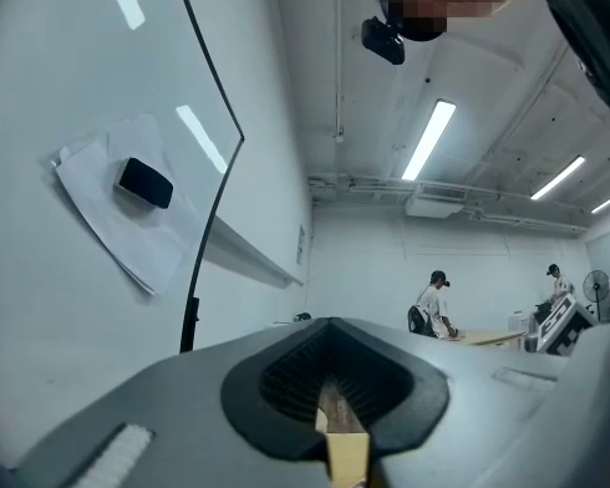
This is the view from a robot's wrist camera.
how far is it pixel x=452, y=310 to pixel x=381, y=197
[A] 259 cm
[B] 54 cm
[C] 91 cm
[D] 153 cm
-> [A] 259 cm
Tell me how far into the scene pixel x=375, y=112 sits, measured from the camera.
[A] 91 cm
[B] 42 cm
[C] 196 cm
[D] 19 cm
-> [C] 196 cm
Which of pixel x=356, y=260 and pixel x=240, y=211 is at the greater distance from the camera?
[A] pixel x=240, y=211
[B] pixel x=356, y=260
-> [B] pixel x=356, y=260
